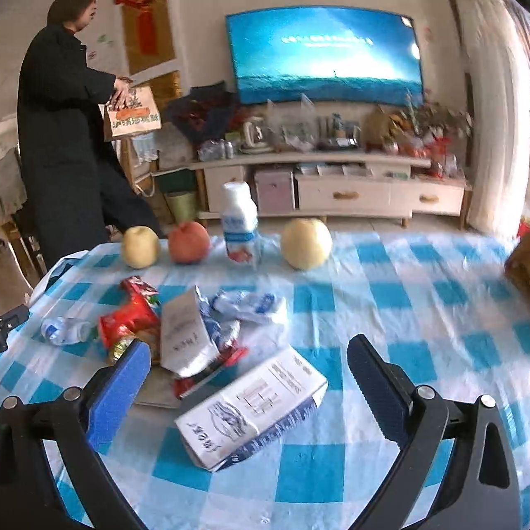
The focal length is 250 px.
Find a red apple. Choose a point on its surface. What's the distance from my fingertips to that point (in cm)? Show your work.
Where the fingertips would meet: at (250, 339), depth ≈ 12.9 cm
Red apple: at (189, 242), depth ≈ 42.0 cm
Ahead = object depth − fingertip depth = 42.0 − 12.9 = 29.1 cm
Right of the fingertips ≈ -10.1 cm
Down from the fingertips ≈ -8.4 cm
Total distance = √(ahead² + right² + down²) = √(29.1² + (-10.1)² + (-8.4)²) = 31.9 cm
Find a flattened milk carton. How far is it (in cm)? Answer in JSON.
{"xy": [252, 407], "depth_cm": 17.9}
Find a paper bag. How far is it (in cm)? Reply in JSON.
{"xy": [132, 114], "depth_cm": 65.7}
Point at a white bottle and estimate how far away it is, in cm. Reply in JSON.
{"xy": [240, 227], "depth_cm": 36.6}
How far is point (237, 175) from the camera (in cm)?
138.6
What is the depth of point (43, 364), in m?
0.261
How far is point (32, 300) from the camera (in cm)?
39.6
